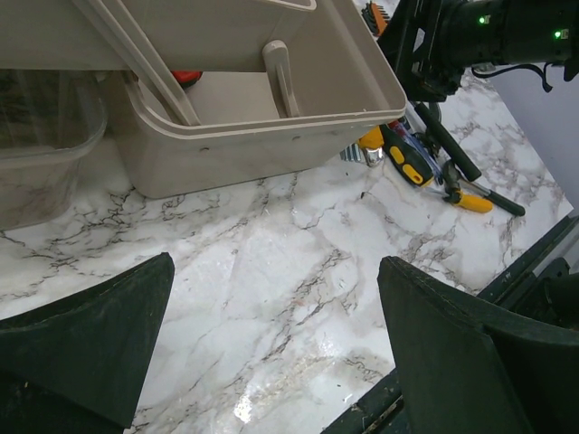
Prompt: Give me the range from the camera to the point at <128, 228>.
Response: 25.0 cm

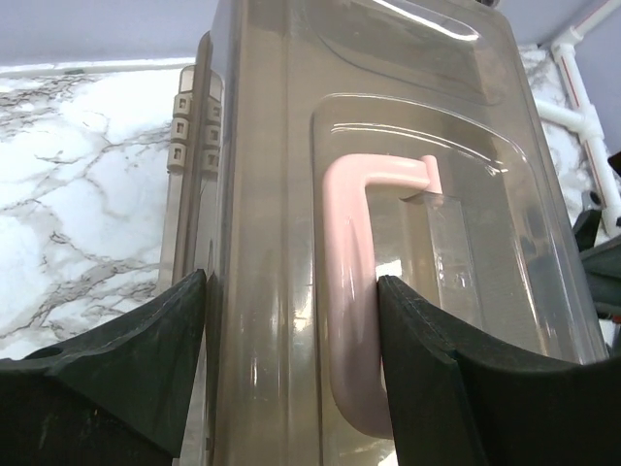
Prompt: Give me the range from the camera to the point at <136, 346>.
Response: 8.4 cm

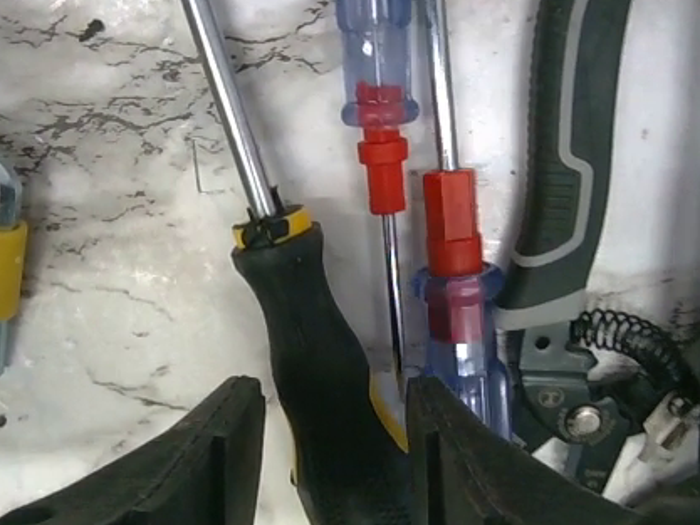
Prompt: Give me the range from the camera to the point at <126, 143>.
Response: 14.7 cm

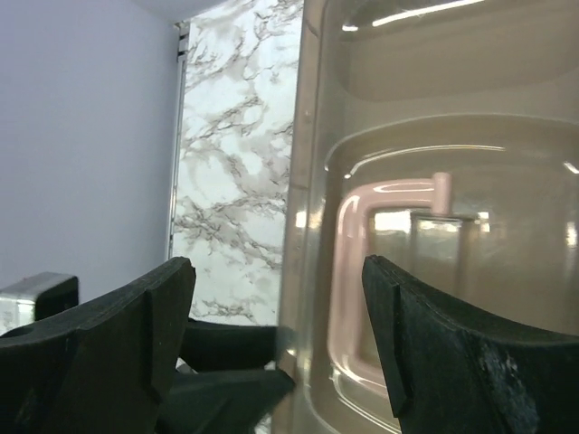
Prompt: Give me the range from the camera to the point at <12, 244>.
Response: 46.7 cm

